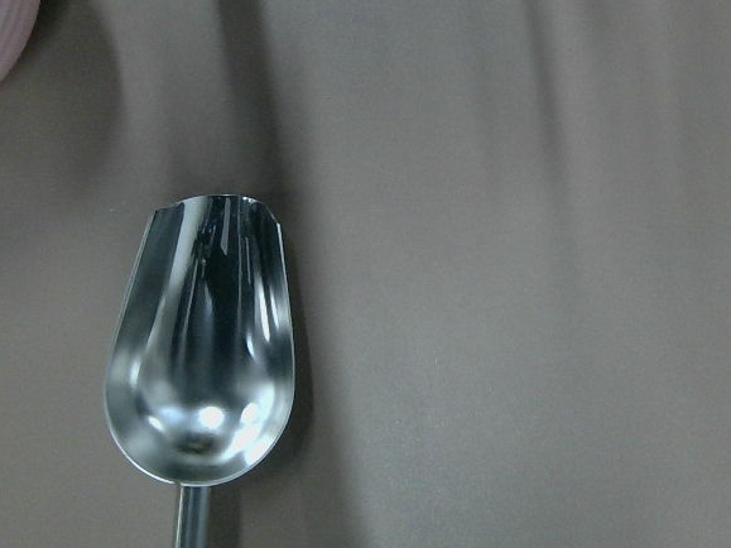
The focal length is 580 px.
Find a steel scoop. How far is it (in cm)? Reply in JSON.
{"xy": [202, 333], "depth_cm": 30.4}
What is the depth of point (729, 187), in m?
0.314
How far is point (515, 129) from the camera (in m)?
0.316
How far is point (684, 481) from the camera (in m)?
0.330
